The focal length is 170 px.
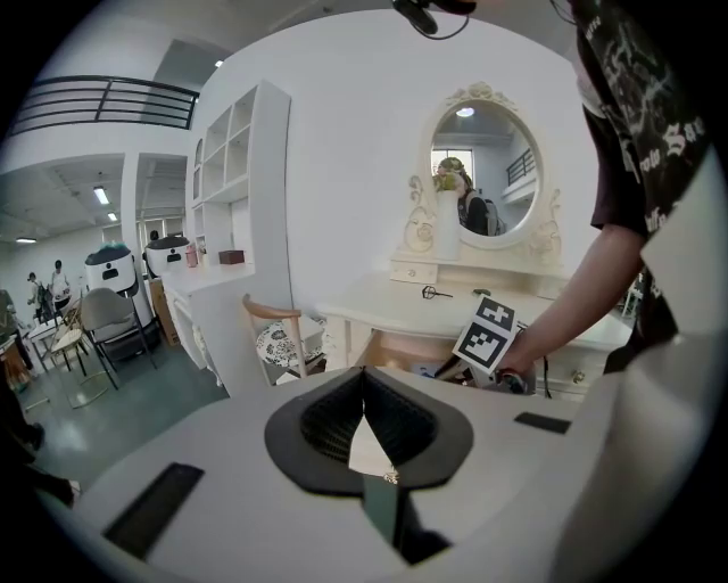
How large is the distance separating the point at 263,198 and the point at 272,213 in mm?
98

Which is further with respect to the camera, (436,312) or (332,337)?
(332,337)

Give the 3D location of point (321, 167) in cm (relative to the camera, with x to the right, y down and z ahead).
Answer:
(-21.1, -62.5, 78.1)

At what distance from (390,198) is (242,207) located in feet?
3.825

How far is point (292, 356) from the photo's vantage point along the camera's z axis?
0.693 metres

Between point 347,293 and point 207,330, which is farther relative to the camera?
point 207,330

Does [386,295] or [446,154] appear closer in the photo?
[386,295]

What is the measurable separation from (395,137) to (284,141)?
68.5 centimetres

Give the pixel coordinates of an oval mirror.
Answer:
[484, 172]

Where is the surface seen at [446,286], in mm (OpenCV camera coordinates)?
(301, -3, 572)

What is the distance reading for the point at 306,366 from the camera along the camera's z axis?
693mm

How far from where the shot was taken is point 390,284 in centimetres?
59.7

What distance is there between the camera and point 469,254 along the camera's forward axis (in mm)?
608

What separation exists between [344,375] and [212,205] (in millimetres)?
1635

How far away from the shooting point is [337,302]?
436 mm

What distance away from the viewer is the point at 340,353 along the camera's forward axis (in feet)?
1.539

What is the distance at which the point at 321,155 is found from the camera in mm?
761

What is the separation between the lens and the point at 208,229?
1035 mm
